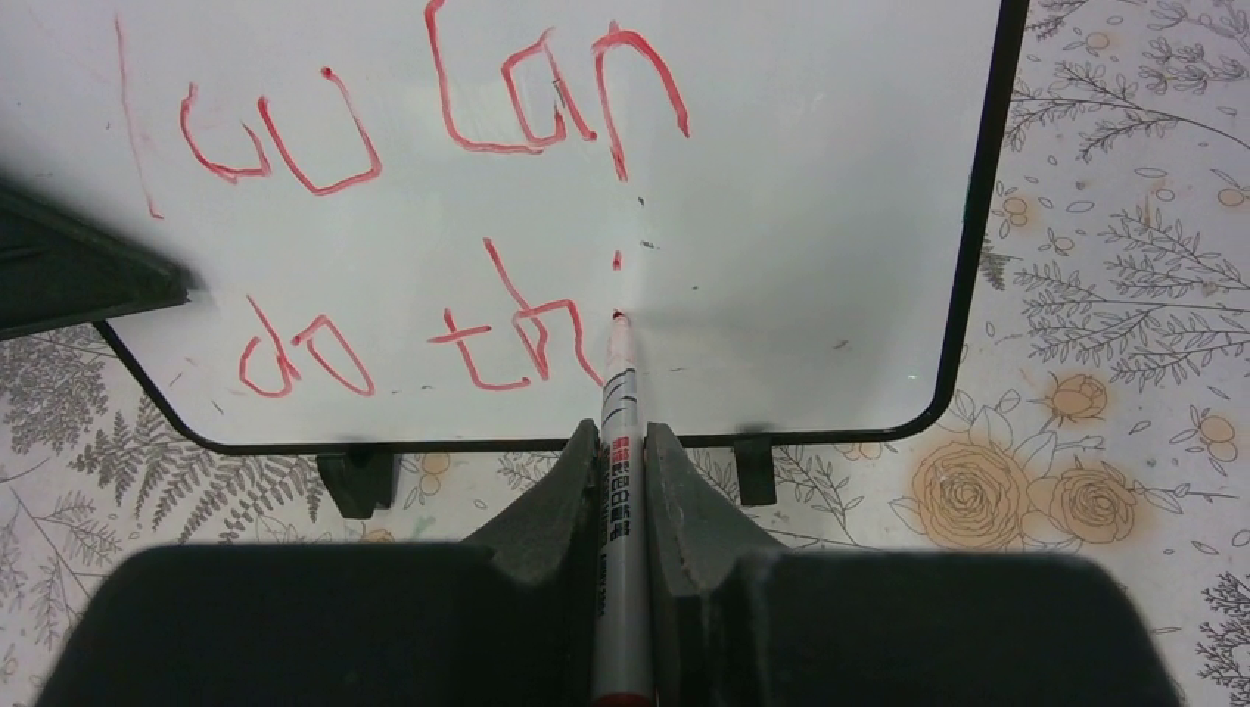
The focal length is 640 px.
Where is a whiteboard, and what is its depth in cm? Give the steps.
Position in the image: (435, 177)
Edges: (98, 224), (982, 224)
Apparent size = 982 - 98 = 884 px
Real size ≈ 26.7 cm
Depth = focal length * real size / apparent size = 640 * 26.7 / 884 = 19.3 cm
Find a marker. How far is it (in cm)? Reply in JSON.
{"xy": [627, 522], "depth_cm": 10.7}
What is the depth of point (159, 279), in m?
0.204
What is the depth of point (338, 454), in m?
0.245
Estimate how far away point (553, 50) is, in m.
0.154
